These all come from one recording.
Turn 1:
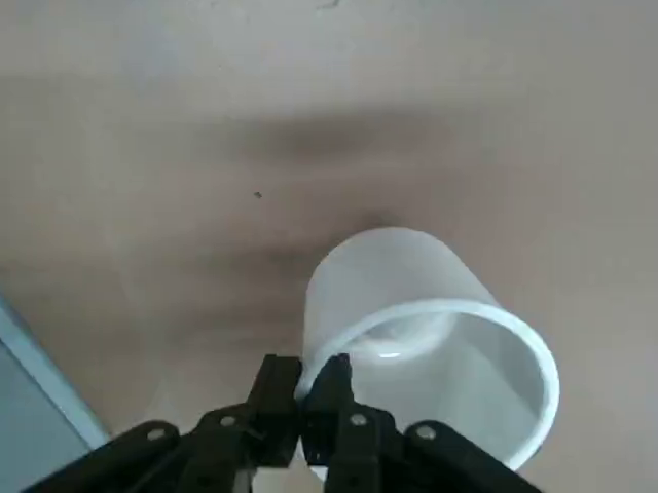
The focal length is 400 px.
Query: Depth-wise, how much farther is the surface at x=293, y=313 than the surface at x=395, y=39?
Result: 0.078 meters
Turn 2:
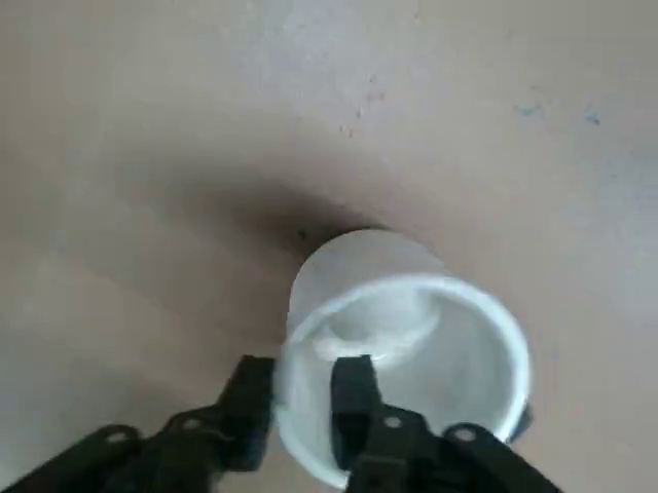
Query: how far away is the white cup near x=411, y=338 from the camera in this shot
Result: 0.211 meters
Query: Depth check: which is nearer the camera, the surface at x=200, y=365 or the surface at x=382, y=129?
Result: the surface at x=382, y=129
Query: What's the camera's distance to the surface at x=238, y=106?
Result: 0.195 meters
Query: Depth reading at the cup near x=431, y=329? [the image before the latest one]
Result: 0.211 meters
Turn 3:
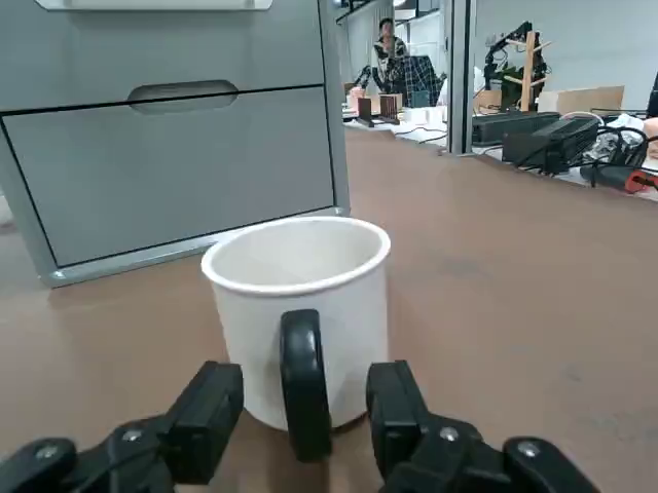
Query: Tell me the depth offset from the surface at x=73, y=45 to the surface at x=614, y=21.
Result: 3.227 meters
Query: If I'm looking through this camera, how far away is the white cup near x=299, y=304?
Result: 0.160 meters
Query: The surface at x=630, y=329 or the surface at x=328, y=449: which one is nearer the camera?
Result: the surface at x=328, y=449
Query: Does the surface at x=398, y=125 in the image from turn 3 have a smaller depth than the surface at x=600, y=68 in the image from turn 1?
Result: no
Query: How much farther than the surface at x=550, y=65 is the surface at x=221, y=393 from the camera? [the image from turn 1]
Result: 0.097 meters
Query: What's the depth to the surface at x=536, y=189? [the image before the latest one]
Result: 0.212 meters
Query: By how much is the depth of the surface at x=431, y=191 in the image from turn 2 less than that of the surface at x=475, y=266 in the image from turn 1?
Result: 0.108 meters
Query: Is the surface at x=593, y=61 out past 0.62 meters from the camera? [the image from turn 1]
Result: no
